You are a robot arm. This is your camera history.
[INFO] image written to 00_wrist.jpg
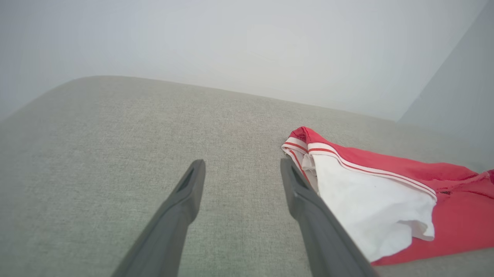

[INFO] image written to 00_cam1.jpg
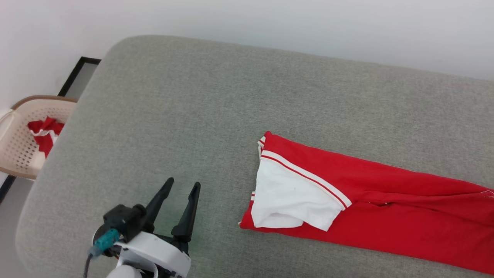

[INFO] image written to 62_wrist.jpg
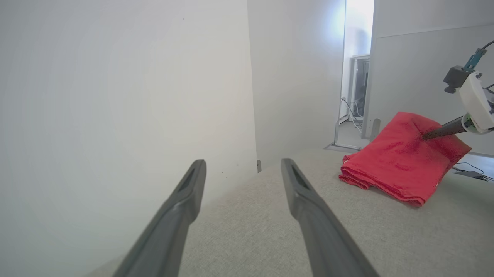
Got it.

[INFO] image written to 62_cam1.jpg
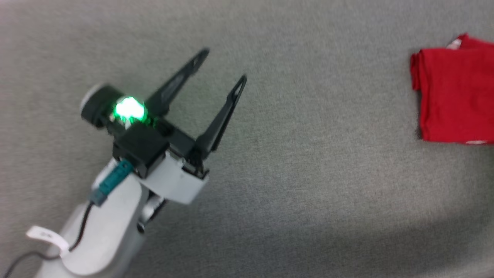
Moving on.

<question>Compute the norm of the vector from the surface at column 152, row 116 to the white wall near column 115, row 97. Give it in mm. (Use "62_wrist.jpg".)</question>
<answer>78 mm.</answer>
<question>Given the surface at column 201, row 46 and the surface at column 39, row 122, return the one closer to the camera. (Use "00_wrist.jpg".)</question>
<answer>The surface at column 39, row 122.</answer>
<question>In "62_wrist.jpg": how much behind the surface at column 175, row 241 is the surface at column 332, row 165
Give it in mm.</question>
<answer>370 mm.</answer>
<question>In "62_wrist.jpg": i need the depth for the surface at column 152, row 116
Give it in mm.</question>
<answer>397 mm.</answer>
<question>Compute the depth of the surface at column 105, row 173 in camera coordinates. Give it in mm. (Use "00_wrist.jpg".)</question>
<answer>195 mm.</answer>
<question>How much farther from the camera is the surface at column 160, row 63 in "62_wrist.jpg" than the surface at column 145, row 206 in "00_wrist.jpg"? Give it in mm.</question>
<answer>211 mm.</answer>
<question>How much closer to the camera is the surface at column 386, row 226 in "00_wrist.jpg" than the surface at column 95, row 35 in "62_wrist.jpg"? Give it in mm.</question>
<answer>120 mm.</answer>
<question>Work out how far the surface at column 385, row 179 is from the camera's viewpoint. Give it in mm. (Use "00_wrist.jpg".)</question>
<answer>209 mm.</answer>
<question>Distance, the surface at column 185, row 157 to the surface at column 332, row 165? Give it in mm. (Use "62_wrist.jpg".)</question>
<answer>351 mm.</answer>
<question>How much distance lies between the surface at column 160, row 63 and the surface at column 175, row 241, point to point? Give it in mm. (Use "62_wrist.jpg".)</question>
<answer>399 mm.</answer>
